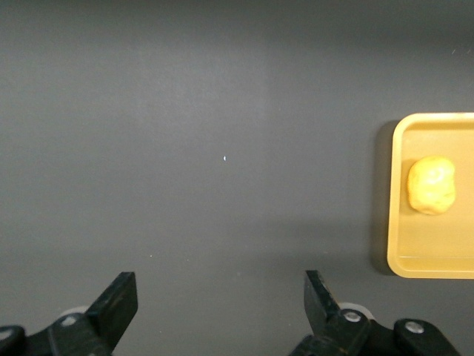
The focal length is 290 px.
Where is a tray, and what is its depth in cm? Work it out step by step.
Position in the image: (430, 246)
Opposite edges: (430, 113), (430, 277)
Apparent span = 277 − 113 = 164 px
Real span ≈ 26.6 cm
Distance from the camera = focal length × real span / apparent span = 290 × 26.6 / 164 = 47.0 cm
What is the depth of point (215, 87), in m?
0.48
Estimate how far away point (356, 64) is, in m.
0.47
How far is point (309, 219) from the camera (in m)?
0.50
